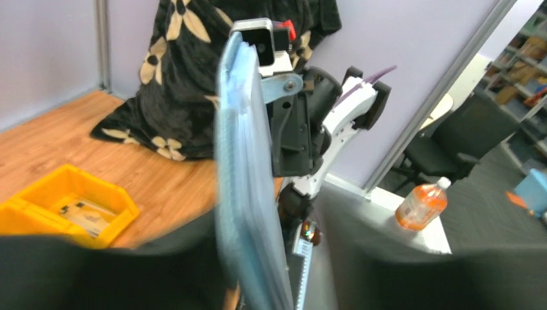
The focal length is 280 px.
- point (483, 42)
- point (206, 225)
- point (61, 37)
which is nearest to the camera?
point (206, 225)

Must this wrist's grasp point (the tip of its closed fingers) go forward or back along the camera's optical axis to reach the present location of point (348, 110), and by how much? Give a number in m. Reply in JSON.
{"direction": "forward", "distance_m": 0.330}

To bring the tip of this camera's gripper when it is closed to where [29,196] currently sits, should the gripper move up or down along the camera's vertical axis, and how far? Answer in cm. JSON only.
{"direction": "down", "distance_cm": 5.5}

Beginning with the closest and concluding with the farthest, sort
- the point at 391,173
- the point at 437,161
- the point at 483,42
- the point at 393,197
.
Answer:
the point at 483,42 → the point at 393,197 → the point at 437,161 → the point at 391,173

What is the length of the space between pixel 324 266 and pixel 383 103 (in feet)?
1.378

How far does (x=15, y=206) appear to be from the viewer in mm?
491

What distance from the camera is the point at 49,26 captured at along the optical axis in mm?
734

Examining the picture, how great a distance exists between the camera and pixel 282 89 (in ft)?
0.834

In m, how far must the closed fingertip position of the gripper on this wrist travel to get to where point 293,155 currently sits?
0.113

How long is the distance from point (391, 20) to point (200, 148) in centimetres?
61.1

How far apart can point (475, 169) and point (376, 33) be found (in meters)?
3.733

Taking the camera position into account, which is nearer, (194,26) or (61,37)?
(194,26)

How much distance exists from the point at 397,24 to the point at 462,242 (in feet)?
7.604

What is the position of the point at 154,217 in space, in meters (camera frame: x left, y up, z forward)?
(0.291, -0.141, 0.652)

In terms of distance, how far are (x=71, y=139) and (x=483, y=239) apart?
3.058 m

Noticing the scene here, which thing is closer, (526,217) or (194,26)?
(194,26)

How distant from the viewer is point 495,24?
25.57 inches

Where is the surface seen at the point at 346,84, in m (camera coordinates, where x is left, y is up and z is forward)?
(-0.126, 0.135, 0.517)

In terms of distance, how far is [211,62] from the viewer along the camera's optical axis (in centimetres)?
63.1

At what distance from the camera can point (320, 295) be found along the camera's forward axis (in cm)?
63.6

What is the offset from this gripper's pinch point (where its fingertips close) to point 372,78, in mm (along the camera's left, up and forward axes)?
(-180, 170, 380)

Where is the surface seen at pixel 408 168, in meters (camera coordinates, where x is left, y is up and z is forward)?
(-1.226, -0.104, 2.613)

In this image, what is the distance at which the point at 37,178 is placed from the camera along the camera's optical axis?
0.628 metres

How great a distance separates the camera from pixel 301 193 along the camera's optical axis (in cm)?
65.3

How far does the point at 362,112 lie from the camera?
53.1 cm

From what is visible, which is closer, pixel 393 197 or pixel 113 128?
pixel 113 128

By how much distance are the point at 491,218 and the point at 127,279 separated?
11.654 feet
